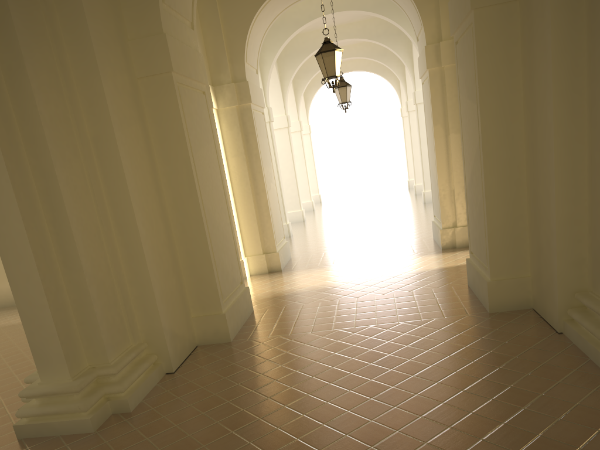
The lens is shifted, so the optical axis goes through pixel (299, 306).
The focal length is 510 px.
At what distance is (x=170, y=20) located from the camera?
647cm

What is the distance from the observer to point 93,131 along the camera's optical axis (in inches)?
223

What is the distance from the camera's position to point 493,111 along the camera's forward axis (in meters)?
6.01

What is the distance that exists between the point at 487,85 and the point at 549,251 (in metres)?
2.06

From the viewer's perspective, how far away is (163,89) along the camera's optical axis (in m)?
6.41

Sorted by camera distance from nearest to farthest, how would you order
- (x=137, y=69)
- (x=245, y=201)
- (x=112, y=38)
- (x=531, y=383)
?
(x=531, y=383) < (x=112, y=38) < (x=137, y=69) < (x=245, y=201)

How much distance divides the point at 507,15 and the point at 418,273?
4.41 m

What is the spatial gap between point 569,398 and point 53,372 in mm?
4952

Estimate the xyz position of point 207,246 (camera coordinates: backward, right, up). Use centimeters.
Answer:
(-693, -125, 81)

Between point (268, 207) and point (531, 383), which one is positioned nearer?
point (531, 383)

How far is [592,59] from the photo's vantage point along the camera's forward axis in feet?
15.3

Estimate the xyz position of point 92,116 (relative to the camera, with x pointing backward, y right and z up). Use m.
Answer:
(-5.63, -2.28, 2.08)

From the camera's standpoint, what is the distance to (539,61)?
206 inches

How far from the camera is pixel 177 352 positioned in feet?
21.7

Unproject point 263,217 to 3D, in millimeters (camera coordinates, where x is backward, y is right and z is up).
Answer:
(-11264, -804, 1958)

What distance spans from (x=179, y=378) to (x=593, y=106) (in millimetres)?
5208

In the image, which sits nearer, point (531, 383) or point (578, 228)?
point (531, 383)

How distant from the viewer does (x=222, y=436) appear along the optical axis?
4.67m

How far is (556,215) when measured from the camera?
532cm

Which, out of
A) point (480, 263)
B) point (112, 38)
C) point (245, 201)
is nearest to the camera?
point (112, 38)

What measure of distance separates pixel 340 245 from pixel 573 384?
9363mm

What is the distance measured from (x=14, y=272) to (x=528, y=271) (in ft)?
19.3

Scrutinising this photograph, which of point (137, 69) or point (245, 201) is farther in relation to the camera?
point (245, 201)
